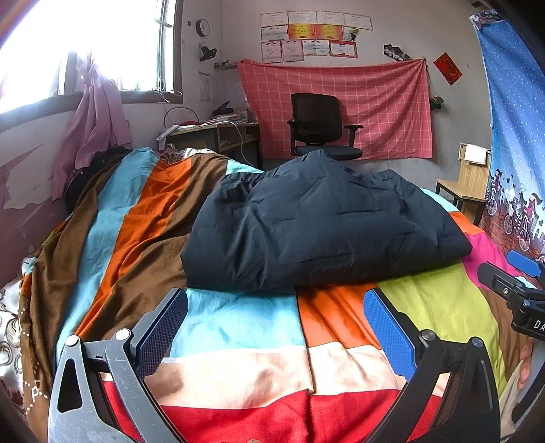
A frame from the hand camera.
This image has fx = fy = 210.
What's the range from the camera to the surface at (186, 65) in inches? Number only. 42.7
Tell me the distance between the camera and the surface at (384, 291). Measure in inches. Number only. 11.0
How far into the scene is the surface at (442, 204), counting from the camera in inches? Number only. 21.3
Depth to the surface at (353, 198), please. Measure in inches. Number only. 12.2
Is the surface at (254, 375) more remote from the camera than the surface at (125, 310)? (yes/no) No
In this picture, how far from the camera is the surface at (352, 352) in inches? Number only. 8.5
